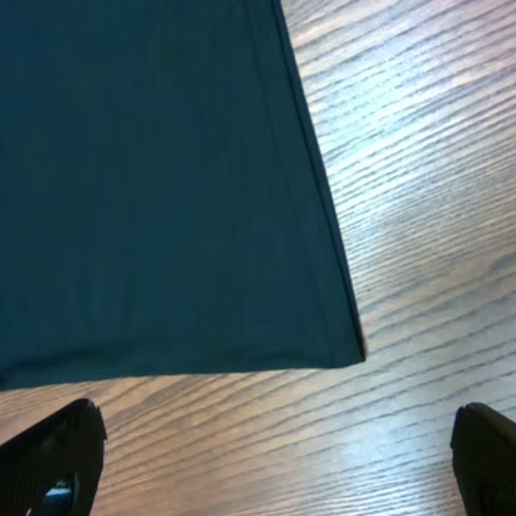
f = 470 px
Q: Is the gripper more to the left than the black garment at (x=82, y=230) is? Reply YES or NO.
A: NO.
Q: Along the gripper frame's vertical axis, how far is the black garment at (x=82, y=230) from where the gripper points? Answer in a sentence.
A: Go 0.051 metres down.
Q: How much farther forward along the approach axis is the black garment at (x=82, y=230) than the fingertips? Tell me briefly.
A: The black garment at (x=82, y=230): 0.241 metres.
